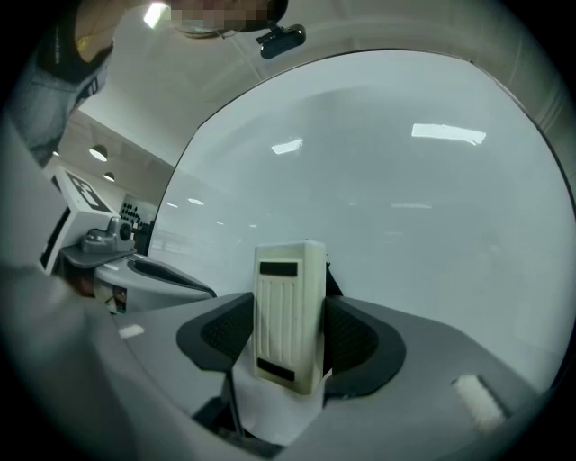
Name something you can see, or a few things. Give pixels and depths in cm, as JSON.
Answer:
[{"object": "cream ribbed plastic block eraser", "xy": [291, 315], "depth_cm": 7.9}]

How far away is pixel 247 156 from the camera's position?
9.50 inches

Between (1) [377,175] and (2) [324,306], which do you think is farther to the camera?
(1) [377,175]

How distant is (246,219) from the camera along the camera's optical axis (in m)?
0.191

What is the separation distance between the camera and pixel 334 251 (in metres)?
0.123

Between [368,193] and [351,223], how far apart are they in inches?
1.41

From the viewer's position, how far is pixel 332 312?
0.075 metres

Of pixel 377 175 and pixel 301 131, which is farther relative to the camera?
pixel 301 131

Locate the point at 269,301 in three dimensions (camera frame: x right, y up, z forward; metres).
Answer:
(-0.014, -0.055, 0.091)

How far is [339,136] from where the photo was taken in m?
0.154

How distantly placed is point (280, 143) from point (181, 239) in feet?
1.090

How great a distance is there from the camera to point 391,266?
96mm

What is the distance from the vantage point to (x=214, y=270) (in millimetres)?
201

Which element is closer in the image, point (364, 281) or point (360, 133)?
point (364, 281)

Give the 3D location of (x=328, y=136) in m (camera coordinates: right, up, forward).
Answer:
(0.055, 0.123, 0.162)

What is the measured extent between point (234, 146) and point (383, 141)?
1.004ft

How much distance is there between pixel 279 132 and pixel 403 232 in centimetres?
24.1

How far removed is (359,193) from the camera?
12.4cm
